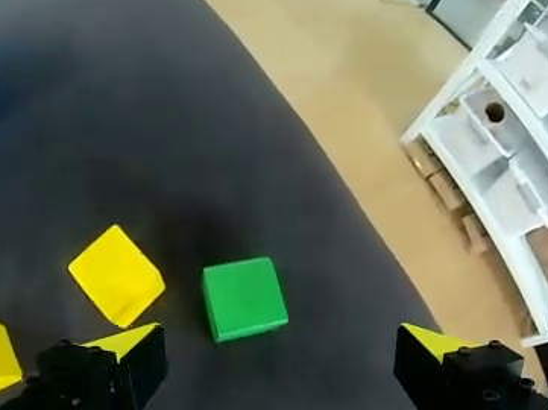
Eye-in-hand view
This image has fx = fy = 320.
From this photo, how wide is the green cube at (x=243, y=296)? 30 mm
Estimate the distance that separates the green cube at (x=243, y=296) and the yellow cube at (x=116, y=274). 53 mm
